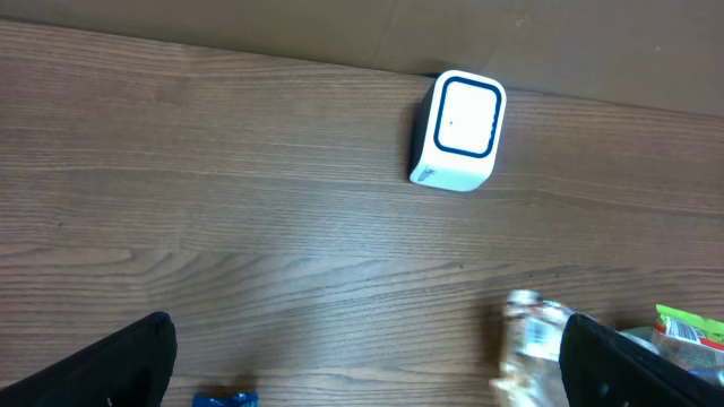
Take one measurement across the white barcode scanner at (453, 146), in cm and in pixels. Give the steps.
Physical span ≈ 13.6 cm
Edges: (445, 188), (468, 74)
Apparent span = √((468 − 445)² + (188 − 74)²) = 116 px
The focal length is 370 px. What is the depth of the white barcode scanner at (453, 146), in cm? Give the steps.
Distance = focal length × physical span ÷ apparent span = 370 × 13.6 ÷ 116 = 43.4 cm
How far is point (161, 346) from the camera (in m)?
0.080
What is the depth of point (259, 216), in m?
0.419
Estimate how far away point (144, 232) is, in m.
0.389
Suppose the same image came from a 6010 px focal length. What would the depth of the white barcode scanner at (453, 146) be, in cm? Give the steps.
Distance = focal length × physical span ÷ apparent span = 6010 × 13.6 ÷ 116 = 704.6 cm
